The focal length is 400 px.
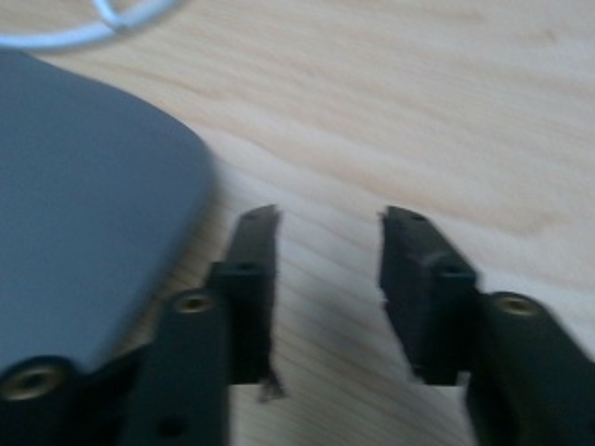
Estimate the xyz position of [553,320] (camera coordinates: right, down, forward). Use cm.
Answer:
(4.3, 1.6, 6.8)

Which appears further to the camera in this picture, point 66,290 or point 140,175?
point 140,175

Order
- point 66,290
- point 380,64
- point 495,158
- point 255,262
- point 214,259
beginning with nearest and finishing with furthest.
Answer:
point 255,262 < point 66,290 < point 214,259 < point 495,158 < point 380,64

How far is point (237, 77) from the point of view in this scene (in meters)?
0.17

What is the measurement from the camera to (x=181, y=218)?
136mm

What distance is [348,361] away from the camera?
122 mm

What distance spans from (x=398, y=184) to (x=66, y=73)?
148mm

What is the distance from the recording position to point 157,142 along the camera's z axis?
15.1 cm

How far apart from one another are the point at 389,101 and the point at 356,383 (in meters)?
0.11

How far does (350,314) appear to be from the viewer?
5.06 inches

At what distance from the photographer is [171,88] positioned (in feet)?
0.56

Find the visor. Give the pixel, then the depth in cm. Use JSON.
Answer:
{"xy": [15, 175], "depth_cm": 14.6}

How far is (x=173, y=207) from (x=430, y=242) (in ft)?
0.29

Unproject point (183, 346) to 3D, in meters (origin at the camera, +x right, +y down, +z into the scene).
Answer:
(-0.018, 0.019, 0.061)

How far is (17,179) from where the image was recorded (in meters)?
0.14

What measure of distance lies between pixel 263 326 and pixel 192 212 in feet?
0.23

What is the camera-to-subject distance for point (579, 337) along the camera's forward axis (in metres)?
0.13

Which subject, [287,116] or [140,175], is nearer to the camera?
[140,175]
